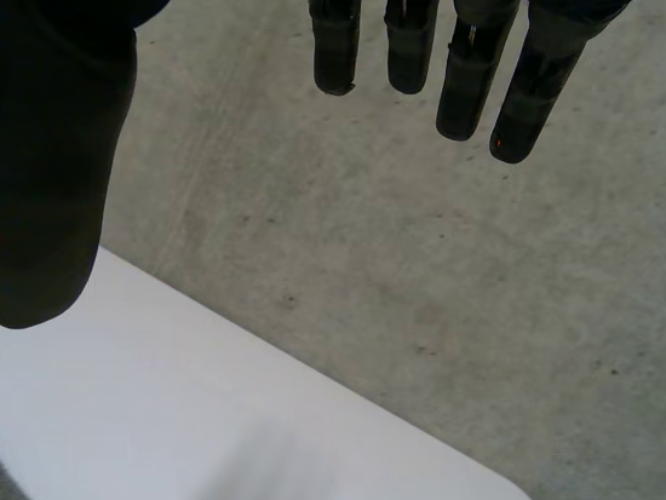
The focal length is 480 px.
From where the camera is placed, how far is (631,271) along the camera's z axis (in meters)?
0.616

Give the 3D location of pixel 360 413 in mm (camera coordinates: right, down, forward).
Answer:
(37, 223, 648)

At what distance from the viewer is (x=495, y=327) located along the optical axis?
25.84 inches

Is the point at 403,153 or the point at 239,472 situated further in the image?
the point at 403,153

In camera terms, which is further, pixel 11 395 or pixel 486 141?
pixel 486 141

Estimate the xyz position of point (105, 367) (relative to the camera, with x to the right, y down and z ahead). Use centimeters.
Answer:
(-23.9, 12.4, 49.1)

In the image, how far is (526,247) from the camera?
63.4cm

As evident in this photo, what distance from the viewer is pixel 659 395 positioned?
0.633m

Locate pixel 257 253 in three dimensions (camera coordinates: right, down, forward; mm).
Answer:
(-112, 5, 701)

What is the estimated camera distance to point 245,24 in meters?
0.655

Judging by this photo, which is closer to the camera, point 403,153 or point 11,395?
point 11,395

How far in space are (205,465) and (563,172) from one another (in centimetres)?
53.8

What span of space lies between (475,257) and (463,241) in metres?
0.027

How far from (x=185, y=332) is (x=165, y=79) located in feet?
1.200

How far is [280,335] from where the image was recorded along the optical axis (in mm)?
715

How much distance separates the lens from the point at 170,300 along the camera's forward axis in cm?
69.0

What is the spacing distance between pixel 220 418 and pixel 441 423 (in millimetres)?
342

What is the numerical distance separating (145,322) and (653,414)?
678 millimetres

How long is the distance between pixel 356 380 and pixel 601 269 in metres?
0.362

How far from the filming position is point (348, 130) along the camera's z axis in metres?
0.651

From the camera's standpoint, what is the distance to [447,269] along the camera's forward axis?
0.656 meters
